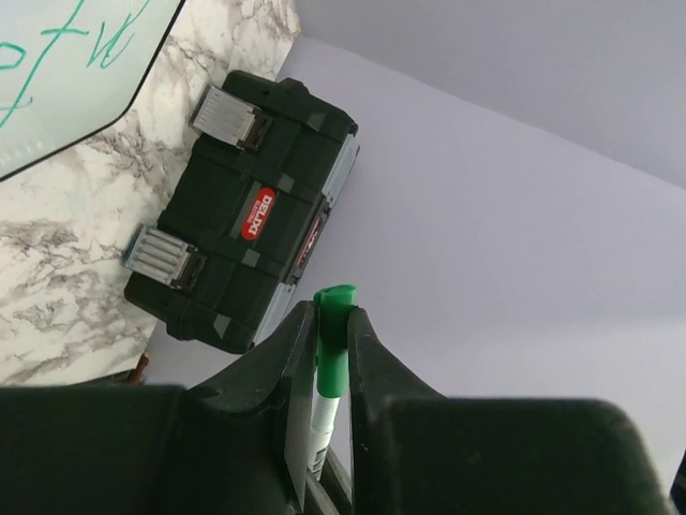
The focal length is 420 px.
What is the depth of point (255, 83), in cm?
62.4
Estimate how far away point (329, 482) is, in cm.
18.9
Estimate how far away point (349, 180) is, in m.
0.82
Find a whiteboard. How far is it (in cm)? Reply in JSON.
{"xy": [77, 58], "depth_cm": 28.6}
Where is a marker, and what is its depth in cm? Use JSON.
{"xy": [334, 300], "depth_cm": 13.9}
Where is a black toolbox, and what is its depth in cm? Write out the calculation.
Pixel: (220, 263)
Opposite edges: (177, 338), (302, 85)
Span in the image = sqrt((302 - 177)^2 + (338 - 85)^2) = 282 px
True span: about 41.5 cm
Depth = focal length * true span / span in the image = 420 * 41.5 / 282 = 61.8 cm
